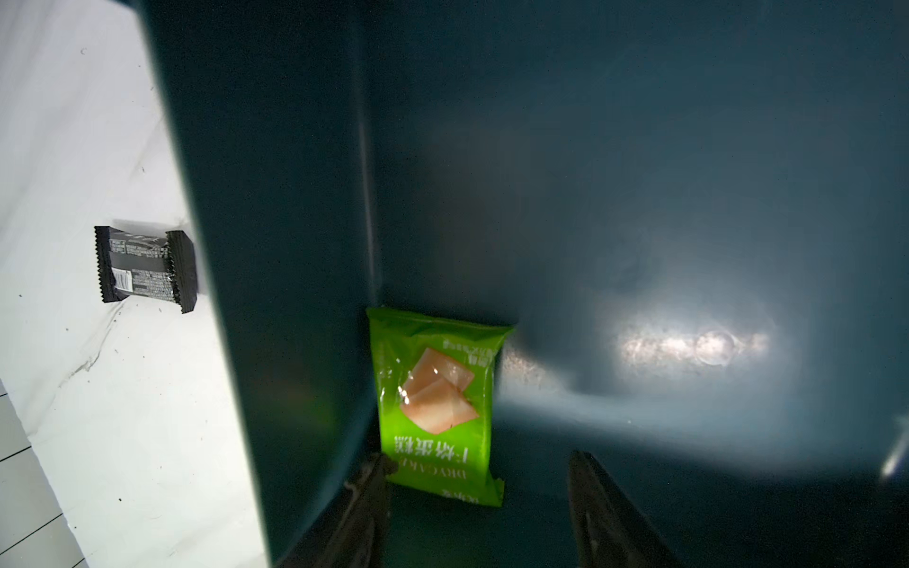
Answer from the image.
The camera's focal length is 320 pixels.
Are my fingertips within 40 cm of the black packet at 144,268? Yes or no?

Yes

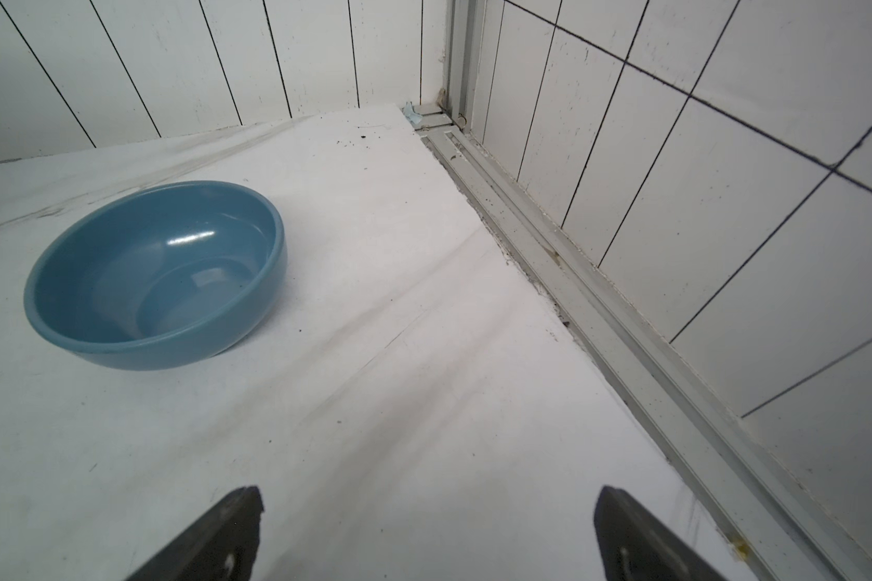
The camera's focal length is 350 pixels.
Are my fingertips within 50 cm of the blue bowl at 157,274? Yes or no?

Yes

